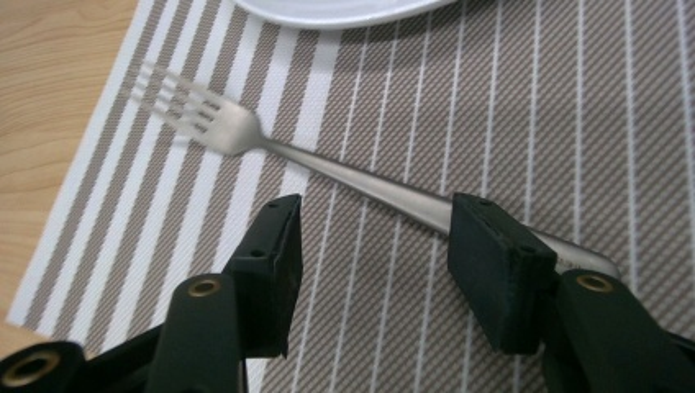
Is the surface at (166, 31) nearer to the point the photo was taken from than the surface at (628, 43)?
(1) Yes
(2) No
(2)
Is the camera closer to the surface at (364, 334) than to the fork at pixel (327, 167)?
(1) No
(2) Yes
(2)
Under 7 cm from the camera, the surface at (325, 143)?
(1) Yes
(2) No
(2)
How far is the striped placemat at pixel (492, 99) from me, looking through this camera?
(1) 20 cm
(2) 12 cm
(2)
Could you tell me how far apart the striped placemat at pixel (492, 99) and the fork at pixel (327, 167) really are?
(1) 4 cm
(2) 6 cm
(2)
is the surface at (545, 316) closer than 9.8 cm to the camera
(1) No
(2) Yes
(2)
